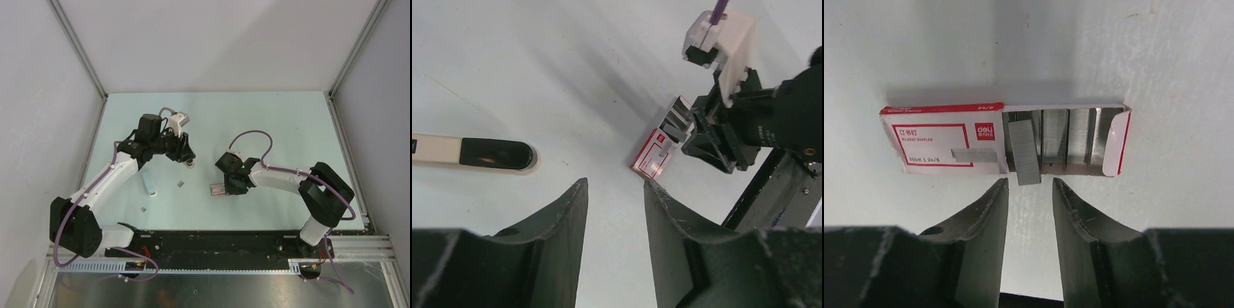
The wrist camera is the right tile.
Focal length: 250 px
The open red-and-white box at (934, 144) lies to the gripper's left.
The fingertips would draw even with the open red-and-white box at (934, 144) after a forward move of 9mm.
